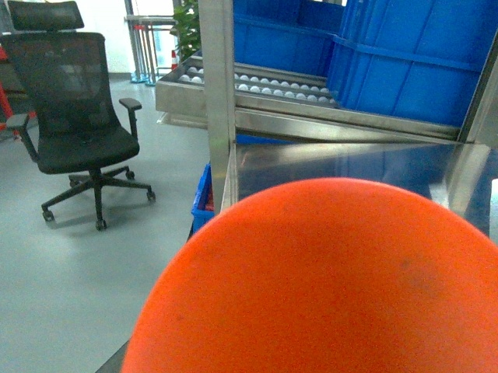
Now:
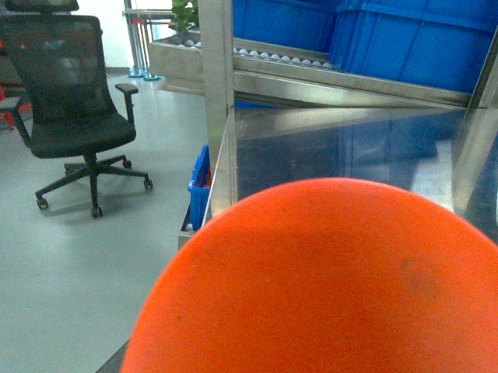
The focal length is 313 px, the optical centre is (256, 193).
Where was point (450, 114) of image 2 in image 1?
[440, 148]
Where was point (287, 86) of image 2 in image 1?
[286, 123]
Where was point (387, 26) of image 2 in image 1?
[381, 66]
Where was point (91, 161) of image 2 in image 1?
[95, 174]
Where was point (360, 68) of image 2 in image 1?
[355, 103]
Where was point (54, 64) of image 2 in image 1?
[60, 81]
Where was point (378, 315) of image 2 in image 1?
on the gripper
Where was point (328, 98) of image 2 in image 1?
[325, 133]
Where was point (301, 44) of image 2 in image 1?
[300, 68]
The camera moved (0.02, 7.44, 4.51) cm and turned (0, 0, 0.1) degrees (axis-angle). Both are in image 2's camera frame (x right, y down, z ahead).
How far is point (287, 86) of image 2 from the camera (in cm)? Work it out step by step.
In image 1: (286, 123)
Lens distortion: small
Corrected for the turn = (286, 123) rotated by (0, 0, -0.1) degrees = (286, 123)
Disparity in y = 123 − 86 = 37 px
Pixels from centre = 123 − 193 = -70 px
Depth = (focal length × move down − pixels from centre × move ahead) / disparity = (313 × 7.44 − (-70) × 4.51) / 37 = (2328.72 − (-315.7)) / 37 = 2644.42 / 37 = 71.5 cm
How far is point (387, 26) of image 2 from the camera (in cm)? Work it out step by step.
In image 1: (381, 66)
Lens distortion: small
Corrected for the turn = (381, 66) rotated by (0, 0, -0.1) degrees = (381, 66)
Disparity in y = 66 − 26 = 40 px
Pixels from centre = 66 − 193 = -127 px
Depth = (focal length × move down − pixels from centre × move ahead) / disparity = (313 × 7.44 − (-127) × 4.51) / 40 = (2328.72 − (-572.77)) / 40 = 2901.49 / 40 = 72.5 cm
